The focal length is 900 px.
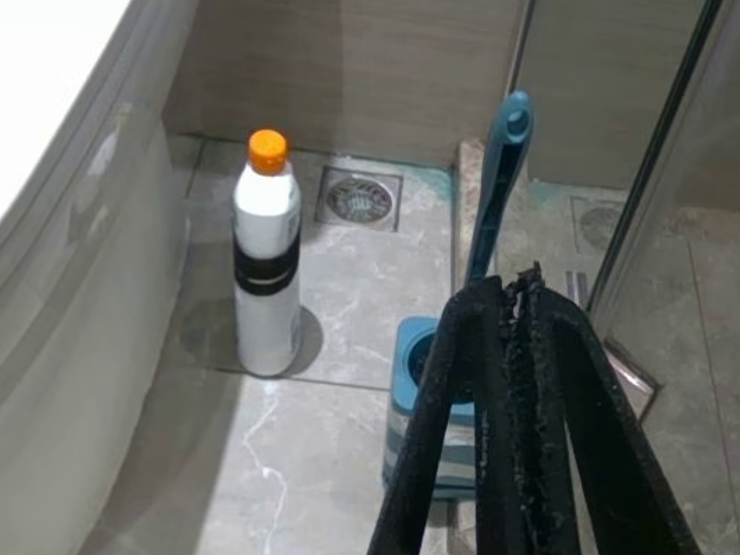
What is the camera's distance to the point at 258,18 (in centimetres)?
106.4

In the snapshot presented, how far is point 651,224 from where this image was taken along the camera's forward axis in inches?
19.79

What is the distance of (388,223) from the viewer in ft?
3.670

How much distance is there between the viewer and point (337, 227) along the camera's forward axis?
3.589ft

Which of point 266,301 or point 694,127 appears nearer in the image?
point 694,127

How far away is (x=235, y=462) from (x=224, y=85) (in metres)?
0.494

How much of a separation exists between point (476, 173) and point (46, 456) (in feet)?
2.057

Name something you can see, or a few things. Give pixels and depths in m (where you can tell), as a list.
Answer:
- orange cap (267, 152): 0.782 m
- brush (504, 170)

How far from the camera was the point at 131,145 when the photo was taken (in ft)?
2.072

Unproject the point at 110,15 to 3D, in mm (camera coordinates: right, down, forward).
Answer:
(-167, -168, 603)

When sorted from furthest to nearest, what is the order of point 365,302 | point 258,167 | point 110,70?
point 365,302, point 258,167, point 110,70

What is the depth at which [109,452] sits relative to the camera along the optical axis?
817mm

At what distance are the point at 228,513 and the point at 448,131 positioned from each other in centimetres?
56.7

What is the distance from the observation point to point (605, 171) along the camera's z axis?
1.132m

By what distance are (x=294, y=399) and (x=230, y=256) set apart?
0.665 ft

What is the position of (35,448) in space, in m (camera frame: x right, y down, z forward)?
(-0.255, 0.132, 0.685)

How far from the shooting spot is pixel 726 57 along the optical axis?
0.426 meters

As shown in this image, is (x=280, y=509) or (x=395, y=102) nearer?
(x=280, y=509)
